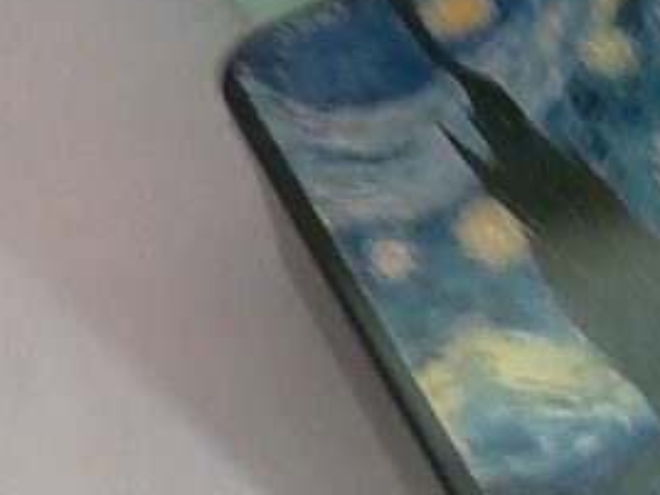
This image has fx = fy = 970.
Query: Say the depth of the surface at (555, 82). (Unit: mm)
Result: 219
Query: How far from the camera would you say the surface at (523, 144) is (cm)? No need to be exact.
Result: 21
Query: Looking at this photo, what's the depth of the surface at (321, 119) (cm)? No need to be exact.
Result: 22
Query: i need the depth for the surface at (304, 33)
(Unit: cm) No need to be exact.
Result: 23
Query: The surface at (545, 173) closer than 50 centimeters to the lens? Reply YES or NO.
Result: YES
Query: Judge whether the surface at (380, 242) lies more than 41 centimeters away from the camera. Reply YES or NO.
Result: NO
